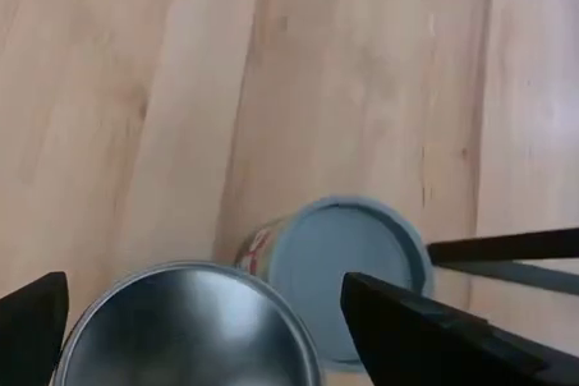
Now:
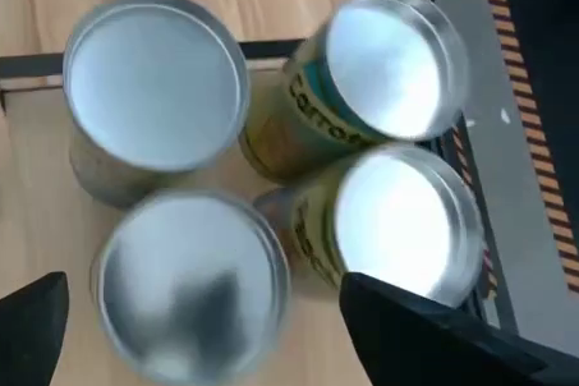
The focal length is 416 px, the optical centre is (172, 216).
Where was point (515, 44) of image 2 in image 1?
out of view
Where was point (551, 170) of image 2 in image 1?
out of view
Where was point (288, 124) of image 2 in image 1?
out of view
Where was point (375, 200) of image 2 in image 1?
out of view
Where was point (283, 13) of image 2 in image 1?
out of view
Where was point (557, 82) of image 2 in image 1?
out of view
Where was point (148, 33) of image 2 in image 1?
out of view
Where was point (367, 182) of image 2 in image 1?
out of view
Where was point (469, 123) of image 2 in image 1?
out of view
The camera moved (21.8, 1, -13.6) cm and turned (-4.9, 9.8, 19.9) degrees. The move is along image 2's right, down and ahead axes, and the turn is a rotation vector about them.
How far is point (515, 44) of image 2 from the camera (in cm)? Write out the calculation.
Same point in image 1: out of view, so can't triangulate
Depth ≈ 164.0 cm
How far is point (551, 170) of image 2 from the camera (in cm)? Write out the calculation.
Same point in image 1: out of view, so can't triangulate
Depth ≈ 159.8 cm
